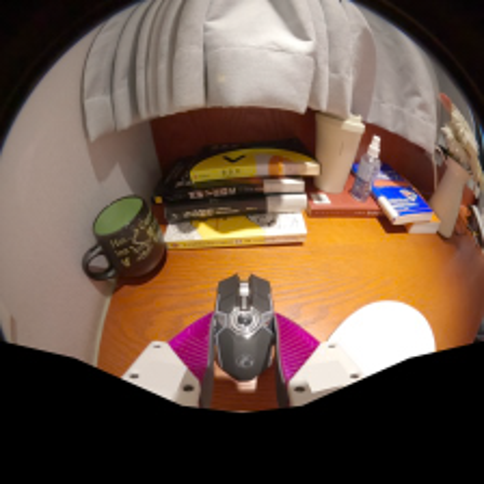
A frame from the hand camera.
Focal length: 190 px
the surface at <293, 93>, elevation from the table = 0.211 m
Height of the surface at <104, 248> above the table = 0.081 m
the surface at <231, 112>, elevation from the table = 0.162 m
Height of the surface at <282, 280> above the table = 0.000 m
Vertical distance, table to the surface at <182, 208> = 0.050 m
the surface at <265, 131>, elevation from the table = 0.114 m
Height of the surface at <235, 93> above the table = 0.210 m
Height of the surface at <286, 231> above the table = 0.025 m
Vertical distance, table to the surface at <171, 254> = 0.000 m
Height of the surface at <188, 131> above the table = 0.130 m
